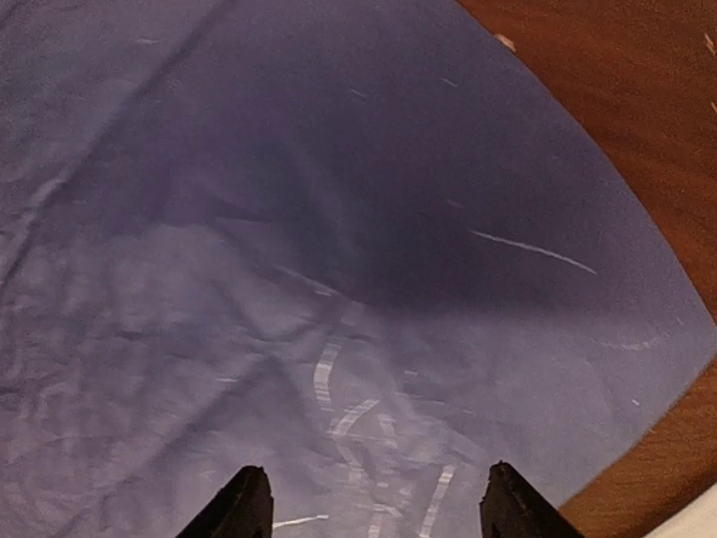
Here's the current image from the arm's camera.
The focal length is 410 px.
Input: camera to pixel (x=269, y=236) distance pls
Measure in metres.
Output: 0.150 metres
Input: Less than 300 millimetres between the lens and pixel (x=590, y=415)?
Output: yes
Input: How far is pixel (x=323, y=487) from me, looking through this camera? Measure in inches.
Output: 6.0 inches
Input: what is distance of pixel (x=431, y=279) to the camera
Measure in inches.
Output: 5.7 inches
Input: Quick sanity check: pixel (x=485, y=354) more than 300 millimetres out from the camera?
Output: no
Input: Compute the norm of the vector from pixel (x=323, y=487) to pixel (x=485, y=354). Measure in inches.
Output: 3.3 inches
